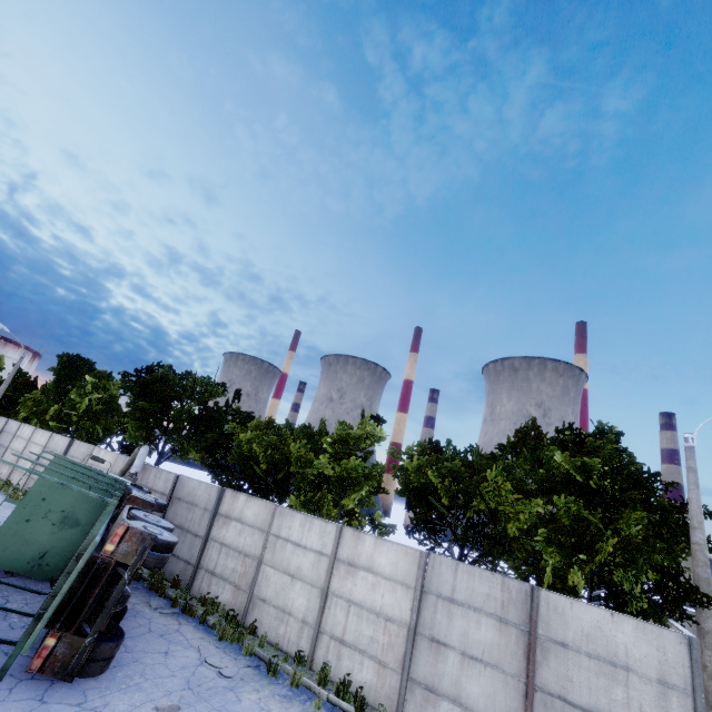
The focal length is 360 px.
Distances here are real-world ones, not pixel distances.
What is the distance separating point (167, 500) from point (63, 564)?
166 inches

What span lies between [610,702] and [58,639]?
11010 mm

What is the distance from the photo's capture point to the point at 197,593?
12773 mm

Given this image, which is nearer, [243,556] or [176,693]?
[176,693]

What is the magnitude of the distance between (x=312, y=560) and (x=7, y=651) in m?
7.03

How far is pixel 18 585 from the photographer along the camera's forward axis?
1000 cm

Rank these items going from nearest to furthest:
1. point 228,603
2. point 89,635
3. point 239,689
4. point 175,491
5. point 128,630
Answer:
point 89,635 < point 239,689 < point 128,630 < point 228,603 < point 175,491

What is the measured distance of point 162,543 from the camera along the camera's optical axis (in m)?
8.27

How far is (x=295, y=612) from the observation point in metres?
10.8

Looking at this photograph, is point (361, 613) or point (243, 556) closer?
point (361, 613)

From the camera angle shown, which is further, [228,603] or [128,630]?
[228,603]

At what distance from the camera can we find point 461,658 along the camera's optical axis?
8555 mm

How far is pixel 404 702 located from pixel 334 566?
3.49 m

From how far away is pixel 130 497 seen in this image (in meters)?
10.7

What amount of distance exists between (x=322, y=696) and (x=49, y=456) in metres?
23.0

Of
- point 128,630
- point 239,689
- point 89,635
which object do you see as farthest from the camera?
point 128,630

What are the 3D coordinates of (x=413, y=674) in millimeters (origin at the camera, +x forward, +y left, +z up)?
(8820, -1420, -7897)

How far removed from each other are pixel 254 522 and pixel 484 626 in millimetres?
8055

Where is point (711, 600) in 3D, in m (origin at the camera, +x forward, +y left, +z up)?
(8.89, -8.88, -6.10)

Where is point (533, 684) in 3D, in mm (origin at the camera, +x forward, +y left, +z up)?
(7738, -3857, -7146)

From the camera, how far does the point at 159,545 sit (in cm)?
822

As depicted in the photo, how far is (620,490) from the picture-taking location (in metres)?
13.0

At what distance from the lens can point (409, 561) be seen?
9883mm
